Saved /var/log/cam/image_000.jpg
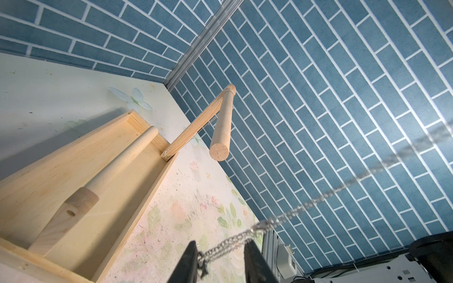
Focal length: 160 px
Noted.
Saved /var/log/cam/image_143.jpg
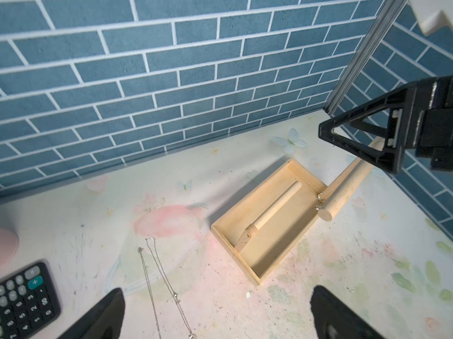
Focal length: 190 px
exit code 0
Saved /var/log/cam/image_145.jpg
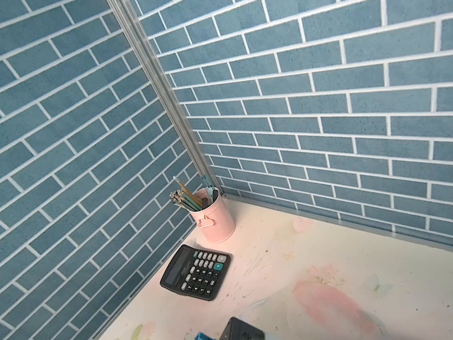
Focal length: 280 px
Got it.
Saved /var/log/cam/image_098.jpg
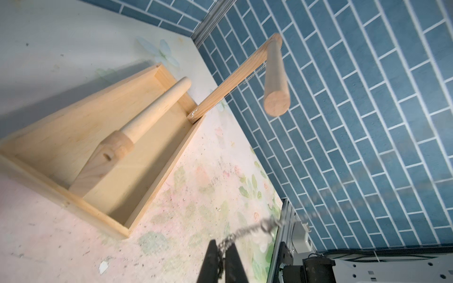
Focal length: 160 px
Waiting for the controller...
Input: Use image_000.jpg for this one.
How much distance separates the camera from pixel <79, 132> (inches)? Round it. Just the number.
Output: 12
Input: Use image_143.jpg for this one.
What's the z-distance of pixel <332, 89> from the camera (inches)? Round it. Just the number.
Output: 28
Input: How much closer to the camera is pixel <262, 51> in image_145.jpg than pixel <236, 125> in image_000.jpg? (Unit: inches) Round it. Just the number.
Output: 5
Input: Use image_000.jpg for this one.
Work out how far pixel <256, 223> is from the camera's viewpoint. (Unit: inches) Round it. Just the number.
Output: 26
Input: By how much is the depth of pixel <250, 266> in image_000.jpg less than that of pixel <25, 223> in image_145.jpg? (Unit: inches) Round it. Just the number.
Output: 21
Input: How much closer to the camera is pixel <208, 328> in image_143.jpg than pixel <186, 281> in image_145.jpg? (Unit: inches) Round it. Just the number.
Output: 12
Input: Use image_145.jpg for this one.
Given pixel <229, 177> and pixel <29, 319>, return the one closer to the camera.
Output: pixel <29, 319>
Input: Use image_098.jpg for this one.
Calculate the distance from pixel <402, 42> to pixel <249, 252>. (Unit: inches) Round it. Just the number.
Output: 25
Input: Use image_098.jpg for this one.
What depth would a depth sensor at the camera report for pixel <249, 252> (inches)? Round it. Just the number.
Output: 16
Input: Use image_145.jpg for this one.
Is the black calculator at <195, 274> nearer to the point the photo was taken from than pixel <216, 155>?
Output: yes
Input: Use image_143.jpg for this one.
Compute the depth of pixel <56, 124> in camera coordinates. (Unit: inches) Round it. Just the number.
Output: 14
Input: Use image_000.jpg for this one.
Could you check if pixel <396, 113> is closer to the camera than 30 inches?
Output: yes
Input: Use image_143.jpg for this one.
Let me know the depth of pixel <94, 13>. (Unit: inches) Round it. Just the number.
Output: 11
